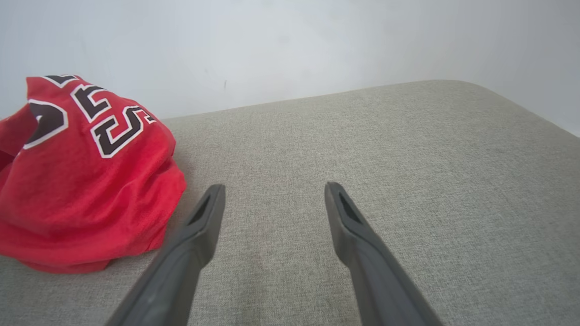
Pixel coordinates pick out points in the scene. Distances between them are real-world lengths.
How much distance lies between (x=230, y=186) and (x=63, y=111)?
5.07 inches

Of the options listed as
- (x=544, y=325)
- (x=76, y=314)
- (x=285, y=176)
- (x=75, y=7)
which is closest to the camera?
(x=544, y=325)

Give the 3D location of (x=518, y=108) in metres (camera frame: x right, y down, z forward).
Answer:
(0.284, -0.068, 0.313)

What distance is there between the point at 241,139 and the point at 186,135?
0.08 meters

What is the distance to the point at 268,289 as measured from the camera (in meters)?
0.15

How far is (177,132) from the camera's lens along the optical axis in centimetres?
33.5

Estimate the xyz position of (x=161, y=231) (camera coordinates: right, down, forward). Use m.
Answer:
(-0.095, 0.051, 0.178)

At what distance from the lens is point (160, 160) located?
19.3cm

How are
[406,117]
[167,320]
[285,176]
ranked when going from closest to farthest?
[167,320]
[285,176]
[406,117]

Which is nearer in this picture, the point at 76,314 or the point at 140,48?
the point at 76,314

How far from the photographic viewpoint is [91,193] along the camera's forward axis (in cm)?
16.1

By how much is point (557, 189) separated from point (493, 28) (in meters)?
0.46

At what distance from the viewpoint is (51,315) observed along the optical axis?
14.6 centimetres

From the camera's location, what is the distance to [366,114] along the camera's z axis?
0.32 meters

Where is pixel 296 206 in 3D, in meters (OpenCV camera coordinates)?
(0.005, 0.036, 0.199)

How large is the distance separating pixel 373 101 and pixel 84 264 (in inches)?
14.03

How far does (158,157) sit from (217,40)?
391mm

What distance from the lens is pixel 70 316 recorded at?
145 millimetres

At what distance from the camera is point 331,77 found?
0.54m

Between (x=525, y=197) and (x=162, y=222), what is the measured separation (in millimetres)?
273

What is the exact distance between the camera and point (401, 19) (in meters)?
0.49

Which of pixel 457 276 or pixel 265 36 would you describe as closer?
pixel 457 276
